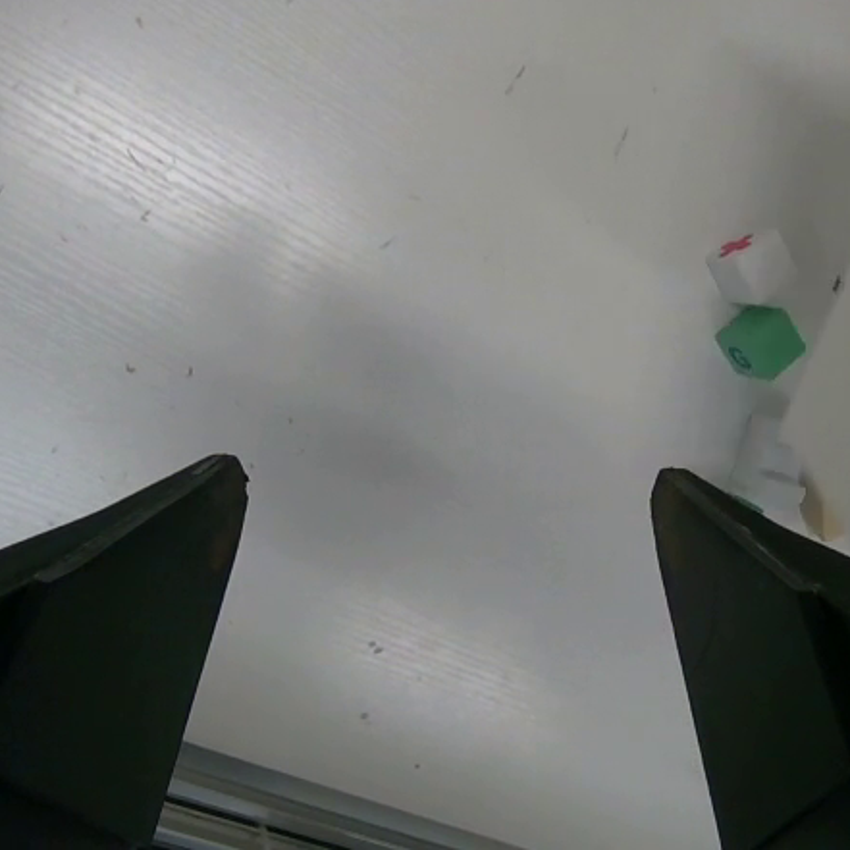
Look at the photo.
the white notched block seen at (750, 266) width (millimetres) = 38
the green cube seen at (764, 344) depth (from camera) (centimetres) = 40.4
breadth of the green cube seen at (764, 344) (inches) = 1.5
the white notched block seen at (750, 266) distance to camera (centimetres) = 39.3
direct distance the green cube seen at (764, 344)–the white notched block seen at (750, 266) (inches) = 1.7
